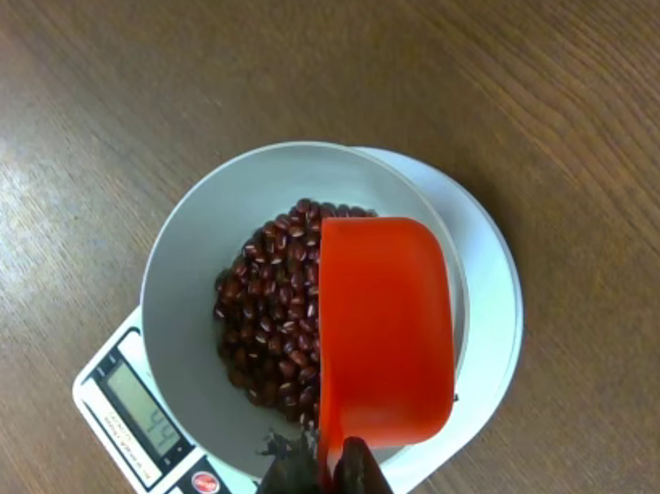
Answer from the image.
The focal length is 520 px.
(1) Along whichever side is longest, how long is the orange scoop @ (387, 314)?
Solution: roughly 50 mm
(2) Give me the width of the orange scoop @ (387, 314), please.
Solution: roughly 28 mm
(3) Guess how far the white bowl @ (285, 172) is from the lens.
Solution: roughly 204 mm
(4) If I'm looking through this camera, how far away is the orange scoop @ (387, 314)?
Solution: roughly 108 mm
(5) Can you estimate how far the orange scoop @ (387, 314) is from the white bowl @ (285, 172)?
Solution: roughly 111 mm
